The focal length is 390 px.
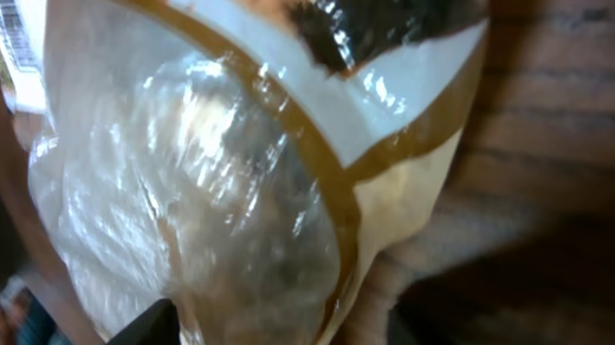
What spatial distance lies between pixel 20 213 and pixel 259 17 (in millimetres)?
432

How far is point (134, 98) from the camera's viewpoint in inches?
3.15

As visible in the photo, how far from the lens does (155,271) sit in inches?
3.54

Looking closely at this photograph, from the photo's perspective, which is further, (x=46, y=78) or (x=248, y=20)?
(x=46, y=78)

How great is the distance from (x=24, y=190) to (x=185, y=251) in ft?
1.080

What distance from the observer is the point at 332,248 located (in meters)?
0.074

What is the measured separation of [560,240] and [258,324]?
0.061 meters

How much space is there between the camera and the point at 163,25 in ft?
0.232

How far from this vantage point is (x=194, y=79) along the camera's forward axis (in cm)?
7.2

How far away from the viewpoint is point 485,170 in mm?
69

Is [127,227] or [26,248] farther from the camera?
[26,248]

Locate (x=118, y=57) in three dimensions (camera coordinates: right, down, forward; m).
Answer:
(-0.040, -0.024, 0.079)

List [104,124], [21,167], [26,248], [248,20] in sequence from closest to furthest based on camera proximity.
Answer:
[248,20], [104,124], [21,167], [26,248]

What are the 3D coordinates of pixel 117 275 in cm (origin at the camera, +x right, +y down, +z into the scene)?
(-5.2, 2.8, 10.1)

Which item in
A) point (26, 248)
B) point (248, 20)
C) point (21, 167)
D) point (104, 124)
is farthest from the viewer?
point (26, 248)

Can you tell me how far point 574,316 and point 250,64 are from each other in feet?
0.235

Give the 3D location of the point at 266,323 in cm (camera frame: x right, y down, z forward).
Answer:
(-0.9, 3.3, 8.4)

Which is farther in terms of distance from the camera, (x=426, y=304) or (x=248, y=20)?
(x=426, y=304)

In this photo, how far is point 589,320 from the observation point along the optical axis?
6.7 centimetres

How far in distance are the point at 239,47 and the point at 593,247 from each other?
0.066 m

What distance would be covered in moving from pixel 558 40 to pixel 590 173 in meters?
0.020

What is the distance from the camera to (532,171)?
64 millimetres

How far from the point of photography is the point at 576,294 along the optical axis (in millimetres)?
67
